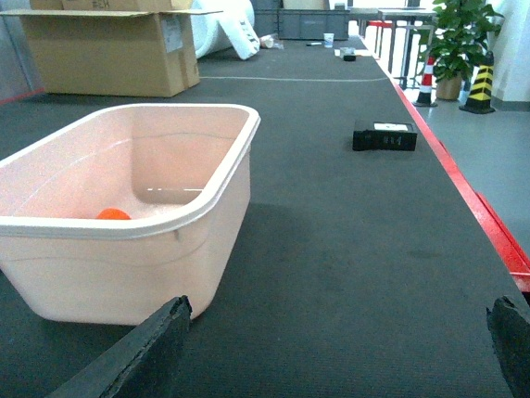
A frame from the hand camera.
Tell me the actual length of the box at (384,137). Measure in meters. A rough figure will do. 0.14 m
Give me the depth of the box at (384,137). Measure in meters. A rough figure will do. 0.81 m
